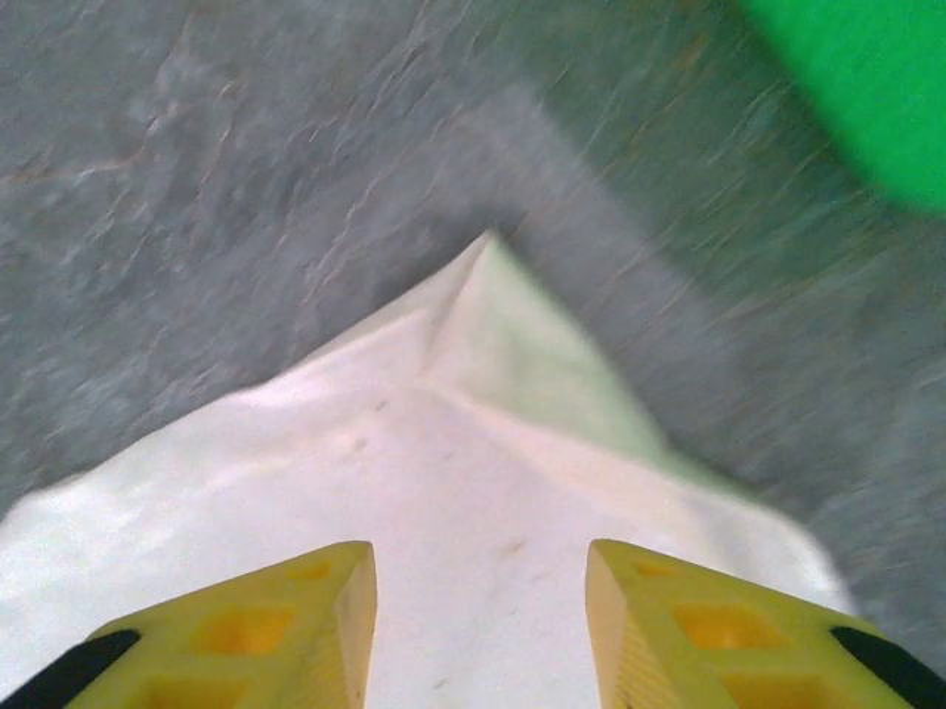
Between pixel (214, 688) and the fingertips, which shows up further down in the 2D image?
Pixel (214, 688)
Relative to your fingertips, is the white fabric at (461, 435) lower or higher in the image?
Higher
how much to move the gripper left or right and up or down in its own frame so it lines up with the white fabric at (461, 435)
Left by 6 mm, down by 26 mm
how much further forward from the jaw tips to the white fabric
76 mm
